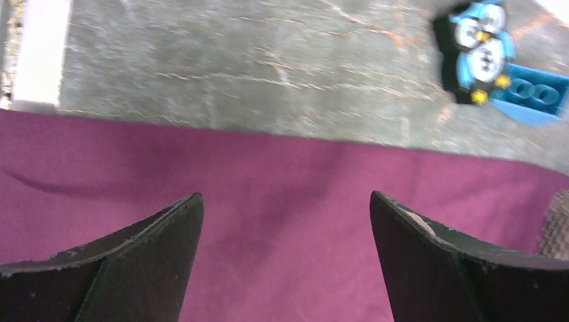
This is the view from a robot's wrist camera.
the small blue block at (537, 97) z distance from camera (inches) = 8.9
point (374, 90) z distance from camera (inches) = 7.8
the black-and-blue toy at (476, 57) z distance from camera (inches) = 7.8
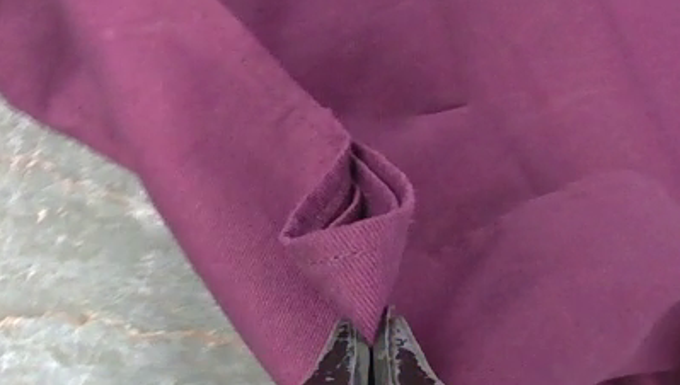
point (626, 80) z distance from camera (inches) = 13.4
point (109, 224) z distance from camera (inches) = 11.5
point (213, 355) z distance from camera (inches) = 11.4
